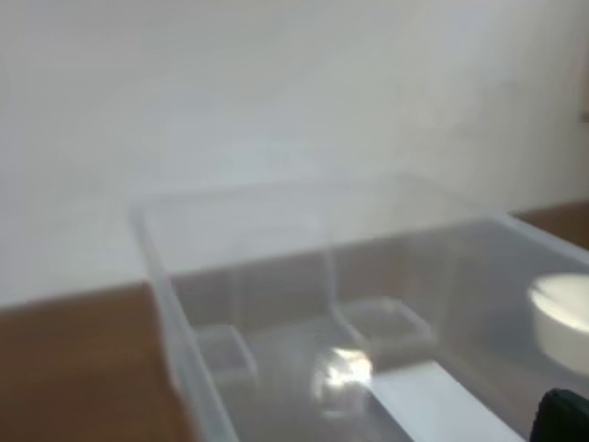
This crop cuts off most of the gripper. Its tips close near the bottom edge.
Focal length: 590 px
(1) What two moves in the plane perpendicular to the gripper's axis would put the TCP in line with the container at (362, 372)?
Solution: Right: 0.086 m and down: 0.259 m.
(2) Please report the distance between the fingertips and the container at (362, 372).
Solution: Roughly 0.414 m.
